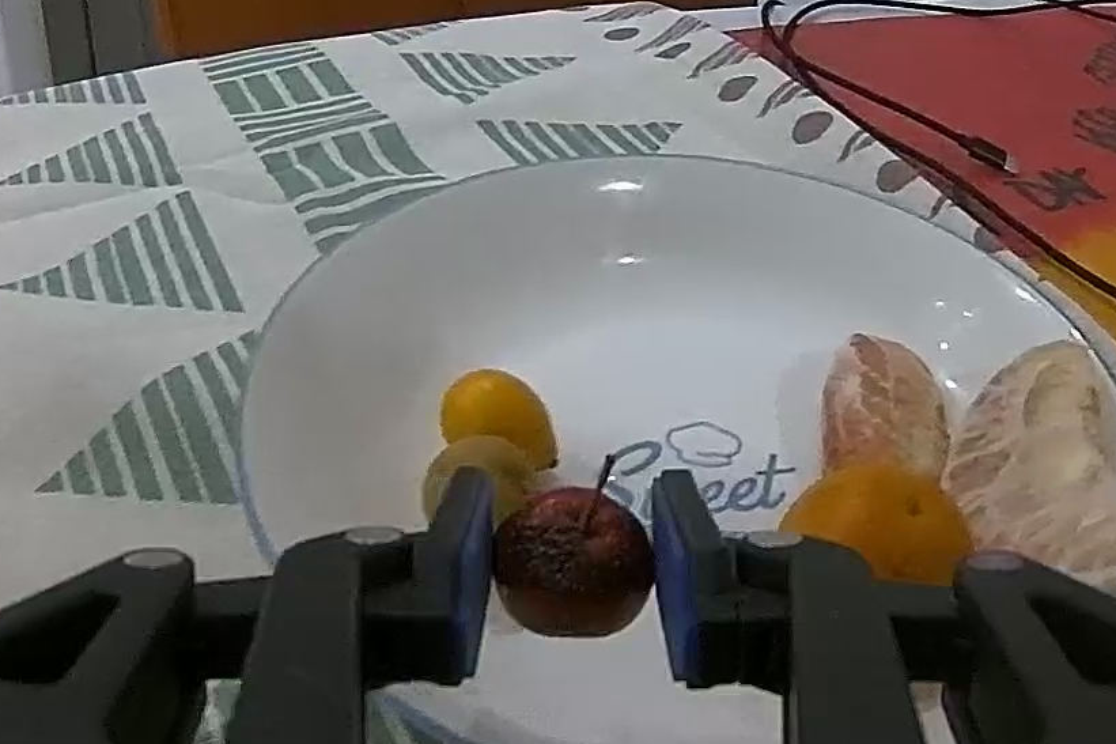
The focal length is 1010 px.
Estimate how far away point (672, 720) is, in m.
0.183
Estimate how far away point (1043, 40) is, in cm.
57.0
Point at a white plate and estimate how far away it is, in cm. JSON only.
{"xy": [674, 306], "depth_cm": 28.9}
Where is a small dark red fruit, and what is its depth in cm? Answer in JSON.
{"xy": [570, 558], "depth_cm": 12.7}
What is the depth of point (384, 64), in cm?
44.4
